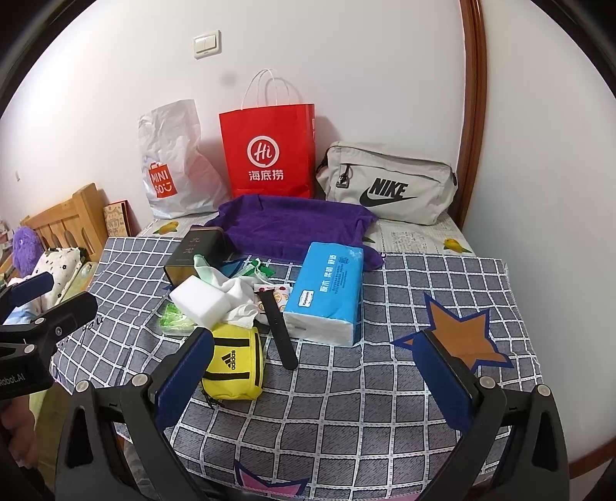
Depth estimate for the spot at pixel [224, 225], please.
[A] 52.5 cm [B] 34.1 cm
A
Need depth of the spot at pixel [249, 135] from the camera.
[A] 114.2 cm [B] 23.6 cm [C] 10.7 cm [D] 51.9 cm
D
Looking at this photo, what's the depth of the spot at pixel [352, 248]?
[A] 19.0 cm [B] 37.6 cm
B
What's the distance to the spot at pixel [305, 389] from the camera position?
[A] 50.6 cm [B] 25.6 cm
B
